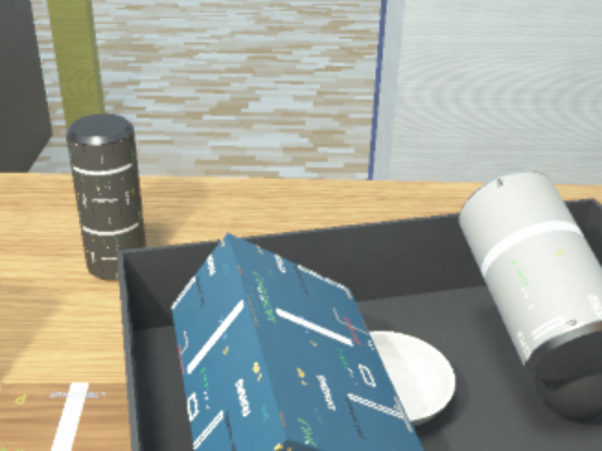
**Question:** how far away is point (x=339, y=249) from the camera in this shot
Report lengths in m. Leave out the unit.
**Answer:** 0.6

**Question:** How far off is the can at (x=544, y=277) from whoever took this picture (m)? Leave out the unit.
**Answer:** 0.5

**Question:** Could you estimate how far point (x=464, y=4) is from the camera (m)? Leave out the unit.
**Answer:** 1.5

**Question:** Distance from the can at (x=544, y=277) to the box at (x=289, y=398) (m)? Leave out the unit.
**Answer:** 0.2

